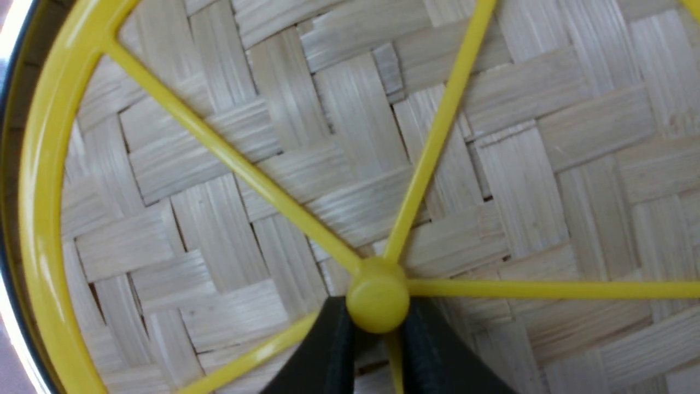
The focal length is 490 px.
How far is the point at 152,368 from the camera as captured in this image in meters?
0.133

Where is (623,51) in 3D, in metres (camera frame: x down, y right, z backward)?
(-0.035, 0.059, -0.112)

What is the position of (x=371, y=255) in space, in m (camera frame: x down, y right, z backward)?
(0.012, 0.003, -0.122)

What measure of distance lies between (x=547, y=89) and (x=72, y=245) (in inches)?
5.02

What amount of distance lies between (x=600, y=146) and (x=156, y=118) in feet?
0.353

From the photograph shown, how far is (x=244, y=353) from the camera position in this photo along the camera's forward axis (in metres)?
0.129

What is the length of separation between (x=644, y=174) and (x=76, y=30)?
143 millimetres

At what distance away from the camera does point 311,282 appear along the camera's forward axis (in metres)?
0.124

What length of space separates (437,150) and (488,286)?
3.5 cm

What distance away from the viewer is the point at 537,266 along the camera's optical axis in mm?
119

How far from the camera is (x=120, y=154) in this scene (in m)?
0.128

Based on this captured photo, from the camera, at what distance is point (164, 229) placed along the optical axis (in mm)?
128

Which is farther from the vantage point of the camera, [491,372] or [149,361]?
[149,361]

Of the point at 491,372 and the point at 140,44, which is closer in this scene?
the point at 491,372

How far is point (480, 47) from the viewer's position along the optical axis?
115 mm

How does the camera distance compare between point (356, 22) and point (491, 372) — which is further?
point (356, 22)

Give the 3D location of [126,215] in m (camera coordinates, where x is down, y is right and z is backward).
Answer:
(0.003, -0.061, -0.129)

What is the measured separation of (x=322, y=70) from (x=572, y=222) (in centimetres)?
6.9

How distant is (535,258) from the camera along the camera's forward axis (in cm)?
11.9

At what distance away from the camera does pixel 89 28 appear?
12.7 centimetres

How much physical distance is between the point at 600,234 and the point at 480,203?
1.12 inches
